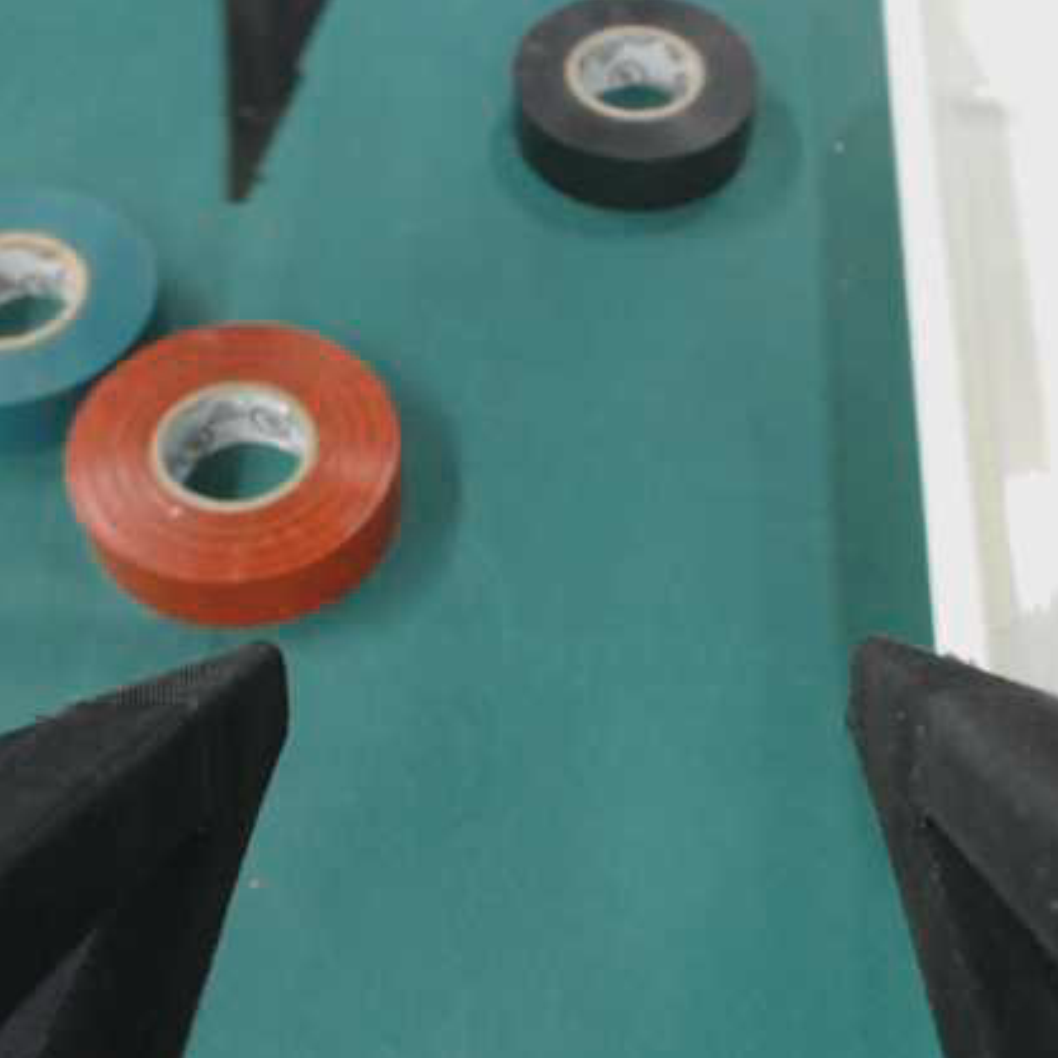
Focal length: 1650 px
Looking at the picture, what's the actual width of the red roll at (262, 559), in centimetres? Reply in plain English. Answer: The width across the red roll at (262, 559) works out to 7.1 cm.
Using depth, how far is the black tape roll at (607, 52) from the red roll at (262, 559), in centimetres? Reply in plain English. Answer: The 3D distance between the black tape roll at (607, 52) and the red roll at (262, 559) comes to 18.4 cm.
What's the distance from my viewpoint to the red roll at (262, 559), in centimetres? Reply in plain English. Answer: In camera coordinates, the red roll at (262, 559) has a depth of 34.8 cm.
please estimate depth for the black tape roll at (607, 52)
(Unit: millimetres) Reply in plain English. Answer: Looking through the camera, the black tape roll at (607, 52) is about 442 mm away.
